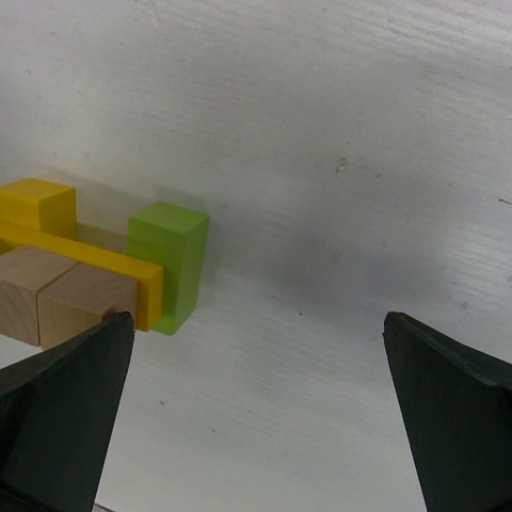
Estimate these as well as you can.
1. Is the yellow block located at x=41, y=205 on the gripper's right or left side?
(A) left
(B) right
(A)
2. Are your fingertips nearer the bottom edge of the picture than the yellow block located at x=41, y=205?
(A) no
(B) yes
(B)
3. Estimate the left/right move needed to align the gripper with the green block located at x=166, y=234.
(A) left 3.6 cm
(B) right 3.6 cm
(A)
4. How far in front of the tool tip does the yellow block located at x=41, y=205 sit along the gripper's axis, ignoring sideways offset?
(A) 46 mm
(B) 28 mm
(A)
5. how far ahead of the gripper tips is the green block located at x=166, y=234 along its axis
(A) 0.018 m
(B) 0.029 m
(B)
